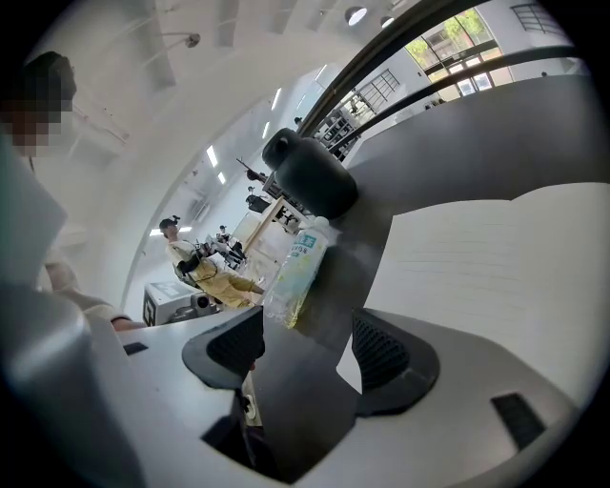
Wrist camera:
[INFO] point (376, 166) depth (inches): 12.9
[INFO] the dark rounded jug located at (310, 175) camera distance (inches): 10.9
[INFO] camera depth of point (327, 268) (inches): 10.4
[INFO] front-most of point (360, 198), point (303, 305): point (303, 305)
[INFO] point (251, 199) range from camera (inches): 114.4
